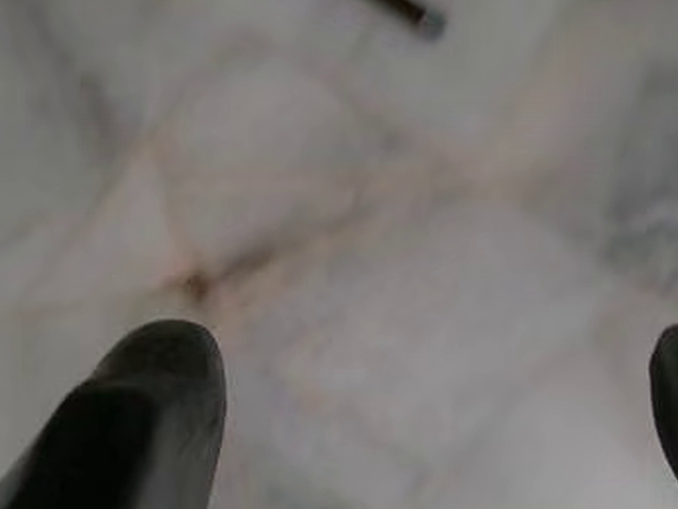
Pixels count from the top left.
Comparing point column 10, row 146 and point column 594, row 246, the more distant object is point column 10, row 146.
Point column 454, row 411 sits 26 inches from the camera.
The 3D distance between point column 148, row 122 and point column 317, row 187 comes to 7 inches.
The camera sees point column 427, row 291 at a depth of 27 inches.
Point column 317, row 187 is at a depth of 29 inches.
A string stretched from point column 454, row 411 to point column 504, row 116 would measure 11 inches.
Point column 504, row 116 lies at roughly 29 inches from the camera.
